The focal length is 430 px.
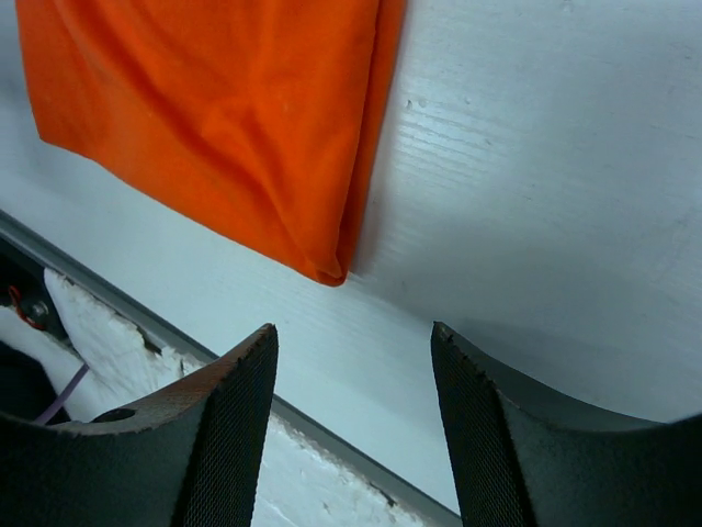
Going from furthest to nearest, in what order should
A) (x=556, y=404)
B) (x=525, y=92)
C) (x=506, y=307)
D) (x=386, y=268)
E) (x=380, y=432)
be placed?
(x=380, y=432) > (x=386, y=268) > (x=506, y=307) > (x=525, y=92) > (x=556, y=404)

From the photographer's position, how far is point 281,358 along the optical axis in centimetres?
22.3

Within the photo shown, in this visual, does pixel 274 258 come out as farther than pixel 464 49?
Yes

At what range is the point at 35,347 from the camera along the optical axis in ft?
1.607

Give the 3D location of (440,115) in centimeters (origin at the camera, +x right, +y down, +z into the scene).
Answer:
(2.3, -4.5, 12.5)

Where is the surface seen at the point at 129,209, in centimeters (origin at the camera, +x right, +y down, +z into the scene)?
(-13.2, -3.5, 24.6)

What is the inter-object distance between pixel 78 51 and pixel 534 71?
7.44 inches

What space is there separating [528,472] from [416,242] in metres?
0.090

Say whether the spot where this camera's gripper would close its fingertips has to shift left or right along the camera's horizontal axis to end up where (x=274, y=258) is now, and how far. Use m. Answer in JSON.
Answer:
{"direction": "left", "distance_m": 0.033}

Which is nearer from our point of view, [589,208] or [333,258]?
[589,208]

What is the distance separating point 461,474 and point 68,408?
57.5 cm

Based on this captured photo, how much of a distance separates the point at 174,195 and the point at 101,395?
34.4 centimetres

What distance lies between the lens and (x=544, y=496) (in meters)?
0.061

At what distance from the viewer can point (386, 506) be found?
0.700 ft

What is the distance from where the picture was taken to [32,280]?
36.0 cm

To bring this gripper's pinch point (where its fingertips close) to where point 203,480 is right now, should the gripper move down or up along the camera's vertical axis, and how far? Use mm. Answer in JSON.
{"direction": "down", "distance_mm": 20}

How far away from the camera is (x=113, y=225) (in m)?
0.266

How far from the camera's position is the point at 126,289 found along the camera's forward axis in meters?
0.294

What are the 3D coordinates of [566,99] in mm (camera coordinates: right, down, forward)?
(51, -42, 106)

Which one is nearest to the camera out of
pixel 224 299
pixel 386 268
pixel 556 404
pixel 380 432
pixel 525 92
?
pixel 556 404

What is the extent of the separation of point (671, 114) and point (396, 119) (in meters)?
0.070

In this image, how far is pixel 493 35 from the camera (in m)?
0.109

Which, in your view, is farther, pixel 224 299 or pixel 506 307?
pixel 224 299

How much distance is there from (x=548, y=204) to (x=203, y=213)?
0.431 ft

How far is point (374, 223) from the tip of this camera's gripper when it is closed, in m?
0.035

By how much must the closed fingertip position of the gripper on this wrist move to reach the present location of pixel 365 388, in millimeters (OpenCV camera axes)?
(4, 35, 46)

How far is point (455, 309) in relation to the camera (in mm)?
150
